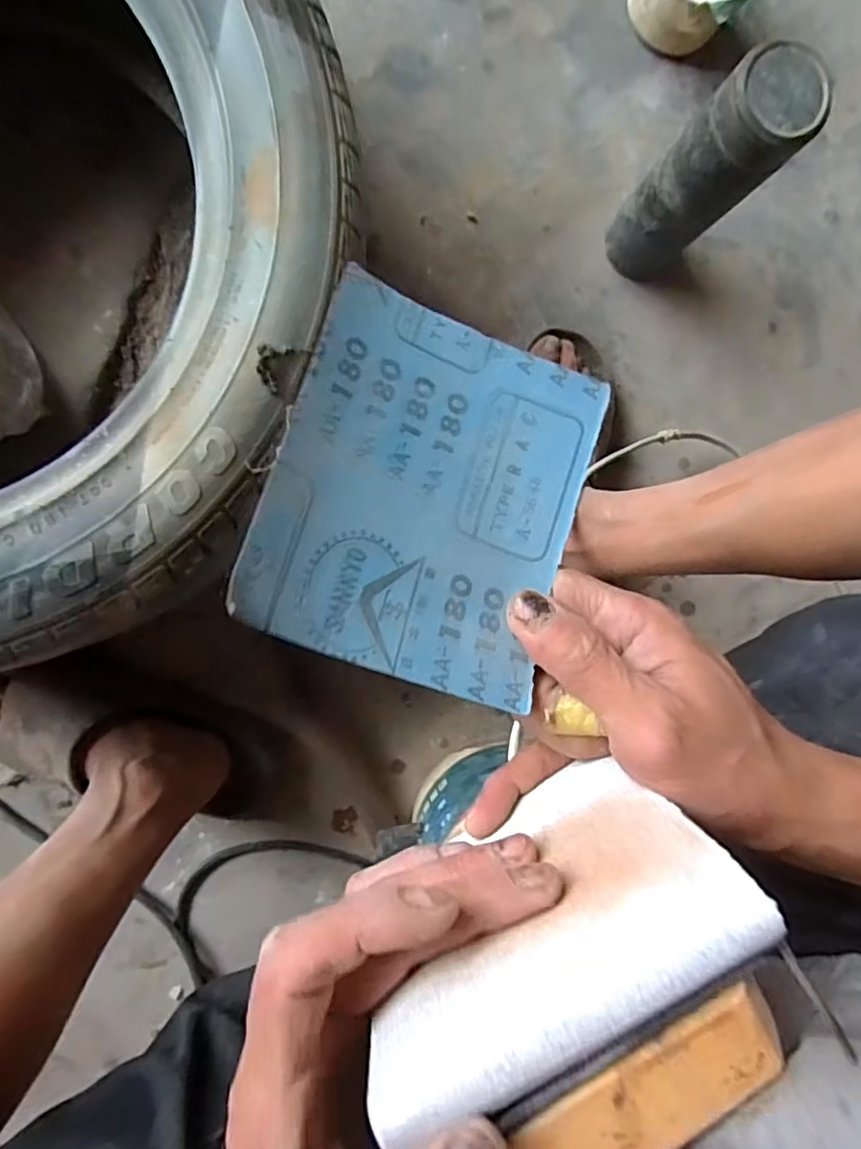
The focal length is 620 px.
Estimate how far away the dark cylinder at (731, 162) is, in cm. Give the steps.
Opposite edges: (819, 56), (611, 265)
True size ≈ 24.1 cm
Size in pixels = √((819 - 611)² + (265 - 56)²) = 295 px
Depth = focal length · true size / size in pixels = 620 · 24.1 / 295 = 50.7 cm
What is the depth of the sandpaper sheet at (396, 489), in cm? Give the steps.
Opposite edges: (479, 332), (359, 668)
True size ≈ 13.1 cm
Size in pixels = √((479 - 359)² + (668 - 332)²) = 357 px
Depth = focal length · true size / size in pixels = 620 · 13.1 / 357 = 22.8 cm
